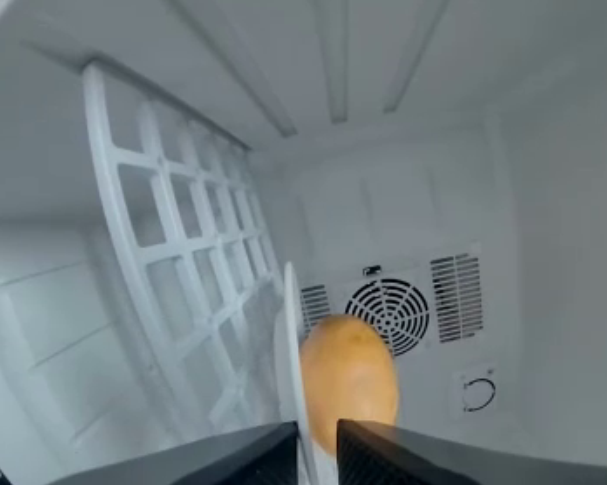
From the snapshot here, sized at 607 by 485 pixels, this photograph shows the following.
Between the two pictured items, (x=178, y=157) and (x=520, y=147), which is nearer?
(x=178, y=157)

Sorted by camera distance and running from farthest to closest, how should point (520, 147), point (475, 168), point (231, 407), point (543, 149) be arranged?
point (475, 168), point (520, 147), point (543, 149), point (231, 407)

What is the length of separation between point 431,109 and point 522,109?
0.228 feet

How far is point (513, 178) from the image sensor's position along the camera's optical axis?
193 millimetres

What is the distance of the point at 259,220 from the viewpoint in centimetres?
21.1

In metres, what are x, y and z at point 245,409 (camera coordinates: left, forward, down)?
(0.031, 0.115, 0.083)

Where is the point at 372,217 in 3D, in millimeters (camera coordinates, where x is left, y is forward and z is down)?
(-61, 231, -23)

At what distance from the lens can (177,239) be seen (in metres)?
0.099

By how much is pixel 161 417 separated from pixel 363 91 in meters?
0.334

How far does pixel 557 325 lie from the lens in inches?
6.05

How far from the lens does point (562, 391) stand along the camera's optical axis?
138mm

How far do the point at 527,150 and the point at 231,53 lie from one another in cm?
21.6

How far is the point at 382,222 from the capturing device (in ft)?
0.755

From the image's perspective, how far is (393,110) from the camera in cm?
18.5

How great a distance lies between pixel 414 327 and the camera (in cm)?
23.1

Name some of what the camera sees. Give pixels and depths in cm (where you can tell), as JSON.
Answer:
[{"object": "white wire grid shelf", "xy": [178, 243]}, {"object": "round fan vent", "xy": [389, 309], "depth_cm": 23.3}]

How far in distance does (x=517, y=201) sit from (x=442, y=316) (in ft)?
0.423
